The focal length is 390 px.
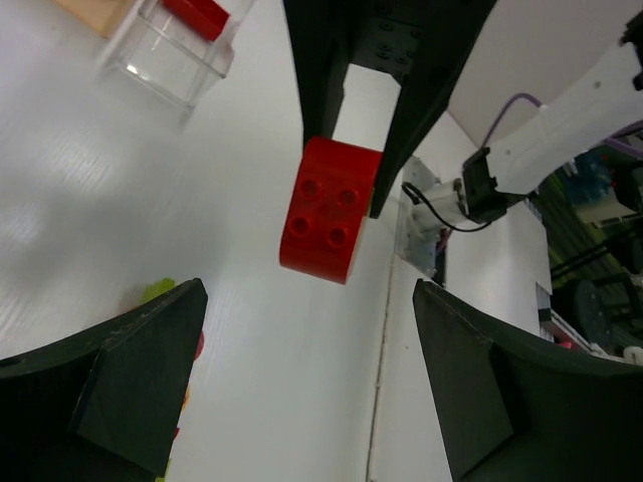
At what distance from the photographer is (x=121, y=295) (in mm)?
300

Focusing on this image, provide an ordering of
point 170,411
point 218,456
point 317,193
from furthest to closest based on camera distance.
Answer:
1. point 218,456
2. point 317,193
3. point 170,411

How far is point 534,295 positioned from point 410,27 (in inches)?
34.65

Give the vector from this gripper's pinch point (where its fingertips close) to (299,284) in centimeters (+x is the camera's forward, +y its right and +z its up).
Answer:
(27.7, -2.1, -2.8)

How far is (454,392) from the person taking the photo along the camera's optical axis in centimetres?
10.4

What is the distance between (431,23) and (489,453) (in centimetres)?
13.6

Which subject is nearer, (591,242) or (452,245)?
(452,245)

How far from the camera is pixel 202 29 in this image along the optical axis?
0.41 metres

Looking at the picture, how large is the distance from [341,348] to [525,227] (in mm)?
740

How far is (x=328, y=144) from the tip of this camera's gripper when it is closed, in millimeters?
66

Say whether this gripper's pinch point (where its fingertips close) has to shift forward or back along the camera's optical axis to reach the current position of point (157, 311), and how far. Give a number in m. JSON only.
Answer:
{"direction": "back", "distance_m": 0.039}

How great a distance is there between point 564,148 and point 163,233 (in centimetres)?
41.1

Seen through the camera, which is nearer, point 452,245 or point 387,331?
point 387,331

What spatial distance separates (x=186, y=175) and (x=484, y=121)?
66.3cm

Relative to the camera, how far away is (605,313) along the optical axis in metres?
1.46

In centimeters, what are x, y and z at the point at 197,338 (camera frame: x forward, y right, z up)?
(14.3, -4.7, -3.6)

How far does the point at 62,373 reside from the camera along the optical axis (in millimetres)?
71

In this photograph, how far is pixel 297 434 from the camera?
37.5cm

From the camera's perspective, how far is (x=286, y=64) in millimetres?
509

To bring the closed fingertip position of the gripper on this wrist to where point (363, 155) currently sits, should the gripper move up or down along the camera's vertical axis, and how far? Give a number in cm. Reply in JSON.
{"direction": "up", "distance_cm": 5.5}

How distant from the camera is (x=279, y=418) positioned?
367 millimetres

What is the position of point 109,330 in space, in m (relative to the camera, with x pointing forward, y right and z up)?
(0.096, -0.053, -0.022)

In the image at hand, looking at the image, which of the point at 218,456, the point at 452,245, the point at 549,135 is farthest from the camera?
the point at 452,245

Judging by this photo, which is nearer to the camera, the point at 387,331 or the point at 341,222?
the point at 341,222

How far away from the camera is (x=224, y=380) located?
13.35 inches

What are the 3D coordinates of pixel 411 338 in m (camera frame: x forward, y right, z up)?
(0.531, 0.116, -0.132)

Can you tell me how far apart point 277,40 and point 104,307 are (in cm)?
39.3
